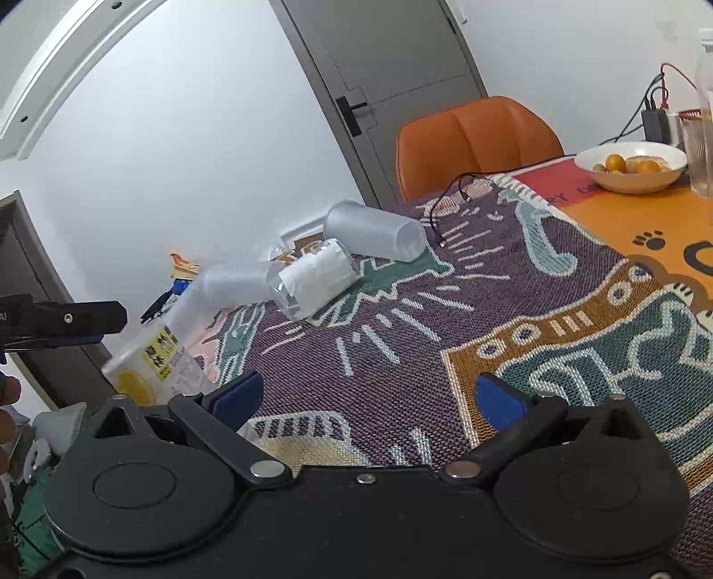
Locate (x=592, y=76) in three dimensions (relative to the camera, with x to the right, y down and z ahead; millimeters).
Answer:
(652, -630, 629)

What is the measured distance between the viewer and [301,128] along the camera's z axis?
5.109 ft

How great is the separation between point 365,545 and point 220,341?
0.442m

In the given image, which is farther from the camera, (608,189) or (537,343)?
(608,189)

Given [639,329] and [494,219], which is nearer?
[639,329]

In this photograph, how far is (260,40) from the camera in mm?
1304

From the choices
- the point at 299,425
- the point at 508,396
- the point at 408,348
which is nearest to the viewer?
the point at 508,396

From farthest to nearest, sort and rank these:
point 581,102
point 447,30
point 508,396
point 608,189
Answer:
point 447,30
point 581,102
point 608,189
point 508,396

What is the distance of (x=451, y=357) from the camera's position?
0.239 meters

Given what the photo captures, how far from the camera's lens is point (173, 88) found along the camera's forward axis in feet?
4.528

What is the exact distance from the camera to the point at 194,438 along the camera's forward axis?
6.7 cm

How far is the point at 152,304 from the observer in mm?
1897

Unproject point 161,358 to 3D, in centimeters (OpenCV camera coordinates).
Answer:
(-12.5, 3.9, 17.4)

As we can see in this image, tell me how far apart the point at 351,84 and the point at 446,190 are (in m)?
1.227

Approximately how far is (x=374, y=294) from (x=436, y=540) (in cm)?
33.1

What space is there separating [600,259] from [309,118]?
1.653m

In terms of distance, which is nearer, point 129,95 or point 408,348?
point 408,348

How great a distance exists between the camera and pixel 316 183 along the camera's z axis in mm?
1699

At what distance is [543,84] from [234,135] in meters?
1.513

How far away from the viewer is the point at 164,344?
17.9cm

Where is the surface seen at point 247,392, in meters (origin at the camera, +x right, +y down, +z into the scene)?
(-0.044, 0.036, 0.114)

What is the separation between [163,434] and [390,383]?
185 millimetres

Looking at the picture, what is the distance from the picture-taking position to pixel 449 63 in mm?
1379
